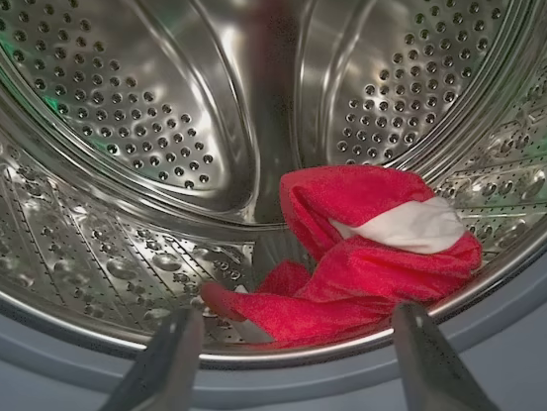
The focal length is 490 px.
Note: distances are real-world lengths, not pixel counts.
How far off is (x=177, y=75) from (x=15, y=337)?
29.2 cm

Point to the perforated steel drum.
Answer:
(95,87)

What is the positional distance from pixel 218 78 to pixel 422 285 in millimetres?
301

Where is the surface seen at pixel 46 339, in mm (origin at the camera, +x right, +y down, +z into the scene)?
(-95, 57, 207)

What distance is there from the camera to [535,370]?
0.157 meters

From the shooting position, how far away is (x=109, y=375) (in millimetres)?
207

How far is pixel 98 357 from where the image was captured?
0.213 meters

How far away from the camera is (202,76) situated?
44.3cm

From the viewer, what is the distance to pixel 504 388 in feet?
0.534

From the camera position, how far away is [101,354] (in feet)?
0.700

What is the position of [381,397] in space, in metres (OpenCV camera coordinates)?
(0.045, 0.080, 0.193)

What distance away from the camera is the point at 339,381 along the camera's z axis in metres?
0.201

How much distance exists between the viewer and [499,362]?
17.1cm
